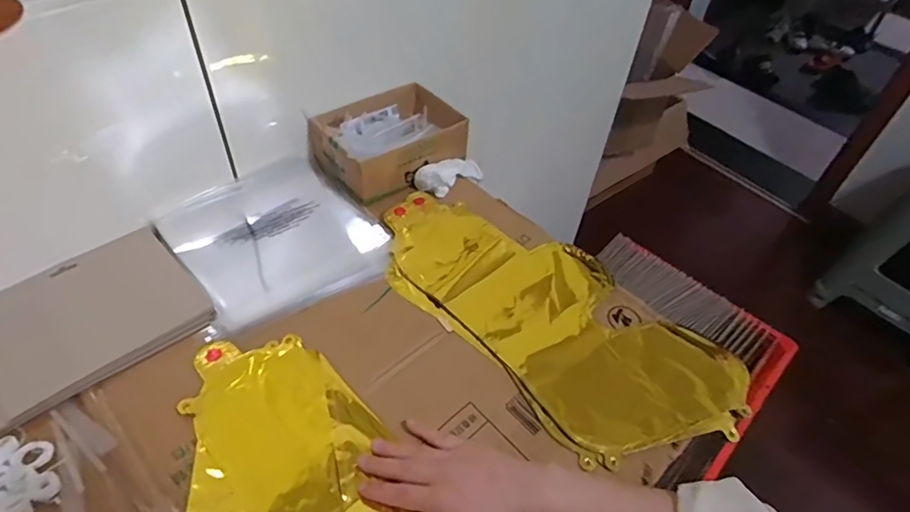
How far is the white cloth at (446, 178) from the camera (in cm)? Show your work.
Edge pixels: (416, 189), (475, 161)
Actual span ≈ 9.1 cm
Span in pixels = √((475 - 416)² + (189 - 161)²) = 65 px
Focal length ≈ 540 px
Depth = focal length · actual span / span in pixels = 540 · 9.1 / 65 = 75.6 cm
